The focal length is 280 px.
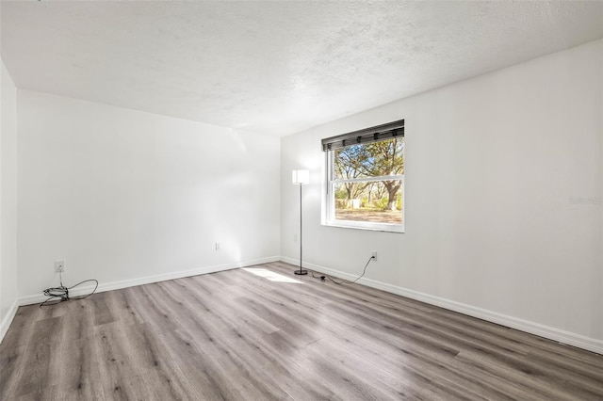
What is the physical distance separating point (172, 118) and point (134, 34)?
198cm

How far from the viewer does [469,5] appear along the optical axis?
5.59 feet

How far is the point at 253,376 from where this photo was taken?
5.74 feet

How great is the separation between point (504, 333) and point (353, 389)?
152 centimetres

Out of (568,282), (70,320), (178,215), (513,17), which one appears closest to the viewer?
(513,17)

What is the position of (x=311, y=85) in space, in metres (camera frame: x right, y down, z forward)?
(0.10, -1.17, 2.84)

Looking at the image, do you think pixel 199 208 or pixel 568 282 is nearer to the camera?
pixel 568 282

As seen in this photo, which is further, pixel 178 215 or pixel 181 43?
pixel 178 215

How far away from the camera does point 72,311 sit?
9.09 feet

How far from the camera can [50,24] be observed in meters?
1.89

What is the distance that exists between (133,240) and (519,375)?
157 inches

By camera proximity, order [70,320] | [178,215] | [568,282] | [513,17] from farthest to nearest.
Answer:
[178,215], [70,320], [568,282], [513,17]

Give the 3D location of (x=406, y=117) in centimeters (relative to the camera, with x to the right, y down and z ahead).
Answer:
(120, -95, 319)

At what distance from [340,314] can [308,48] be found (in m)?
2.36

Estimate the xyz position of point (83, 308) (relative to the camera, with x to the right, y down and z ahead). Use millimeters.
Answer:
(-2214, 1095, 2842)

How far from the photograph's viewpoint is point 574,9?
173 cm

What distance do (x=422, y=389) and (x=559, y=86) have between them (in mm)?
2466

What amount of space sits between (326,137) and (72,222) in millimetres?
3356

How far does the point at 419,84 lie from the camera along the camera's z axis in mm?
2807

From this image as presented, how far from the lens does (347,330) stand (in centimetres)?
236

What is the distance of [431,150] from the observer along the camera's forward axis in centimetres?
298

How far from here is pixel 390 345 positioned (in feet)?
6.91
